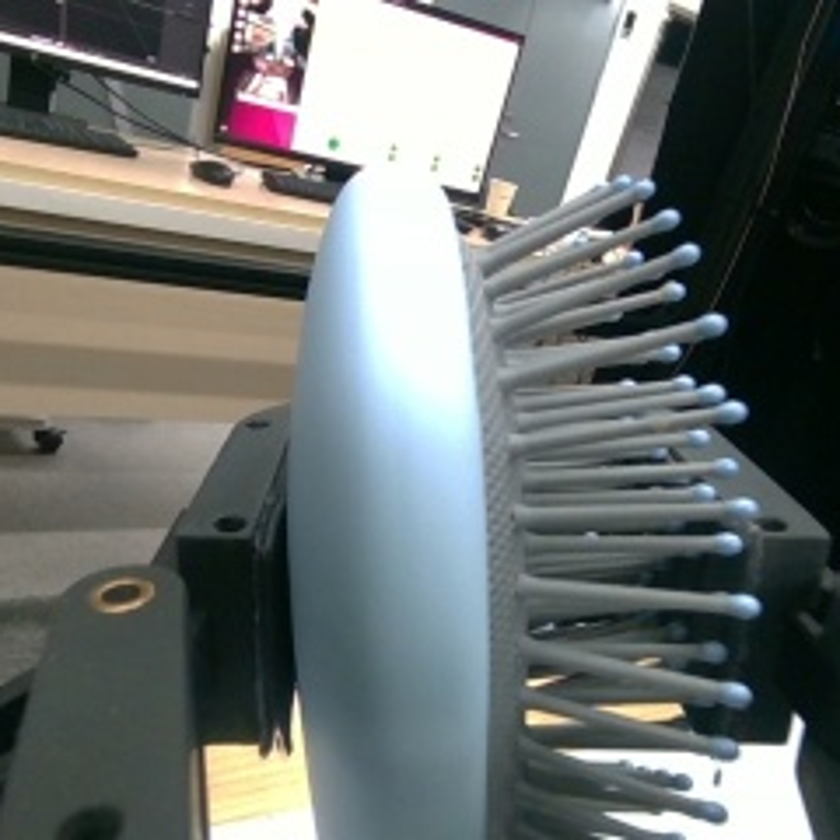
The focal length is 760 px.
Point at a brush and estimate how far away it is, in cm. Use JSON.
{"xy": [463, 435], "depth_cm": 7.2}
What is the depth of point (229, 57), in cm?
147.1
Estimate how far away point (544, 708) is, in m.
0.080
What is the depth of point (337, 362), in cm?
7.5
